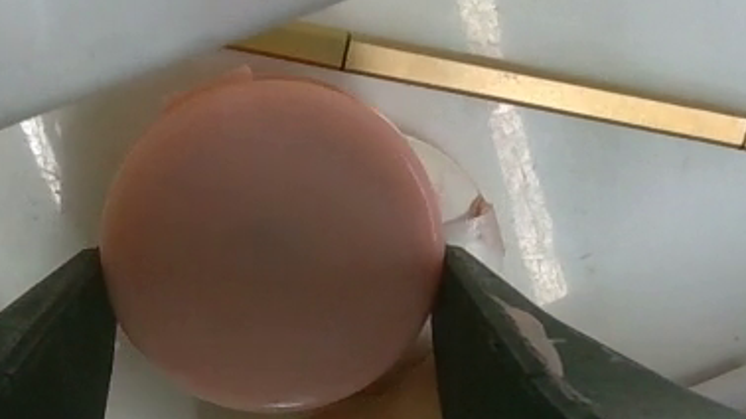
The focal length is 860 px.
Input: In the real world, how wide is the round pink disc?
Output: About 52 mm.
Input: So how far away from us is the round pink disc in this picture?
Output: About 129 mm.
